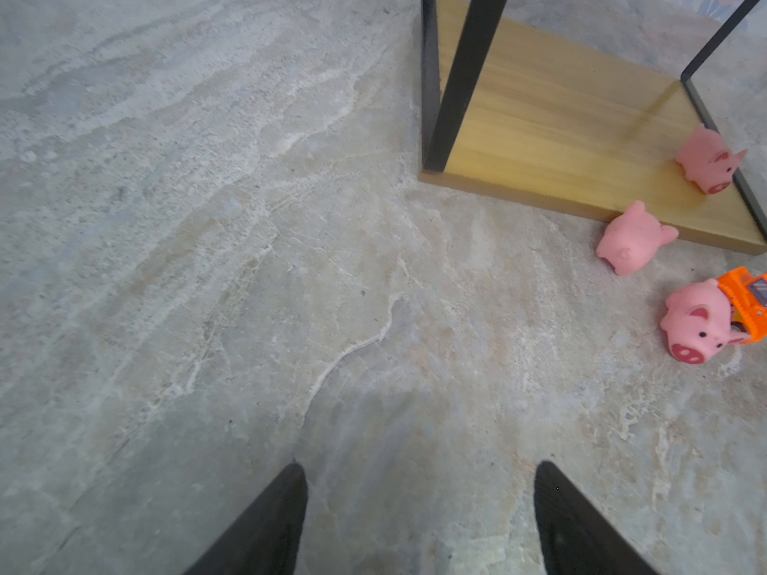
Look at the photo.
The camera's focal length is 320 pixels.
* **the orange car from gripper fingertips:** 24.2cm
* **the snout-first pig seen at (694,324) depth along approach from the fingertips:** 9.4cm
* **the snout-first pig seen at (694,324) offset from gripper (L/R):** right by 15.8cm
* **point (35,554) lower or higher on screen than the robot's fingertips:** lower
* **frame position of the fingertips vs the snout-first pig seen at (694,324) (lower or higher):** lower
